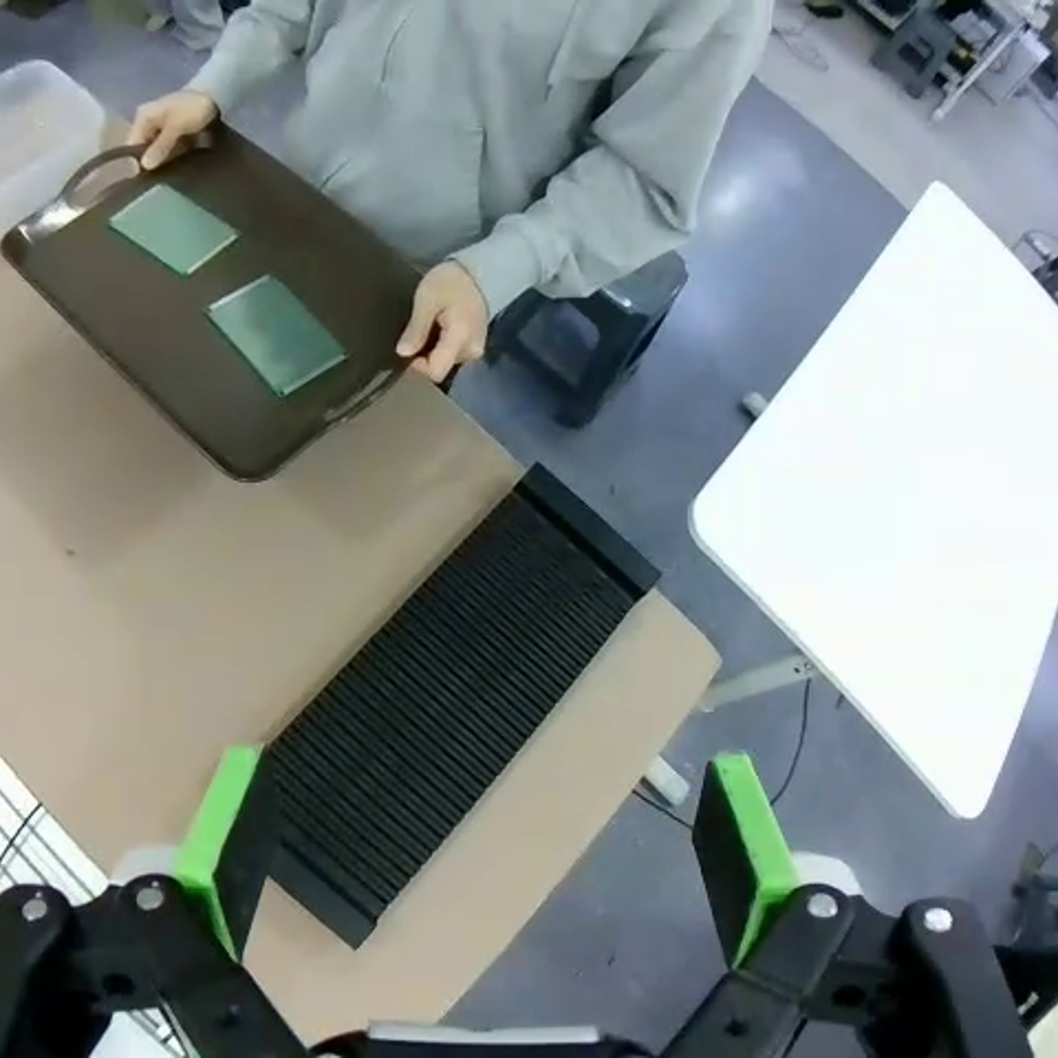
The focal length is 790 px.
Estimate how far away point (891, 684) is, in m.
0.909
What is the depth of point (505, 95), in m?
0.618
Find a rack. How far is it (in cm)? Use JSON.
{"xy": [444, 702], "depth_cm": 74.1}
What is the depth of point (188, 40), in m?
2.028
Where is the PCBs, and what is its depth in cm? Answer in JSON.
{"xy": [274, 331], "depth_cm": 68.3}
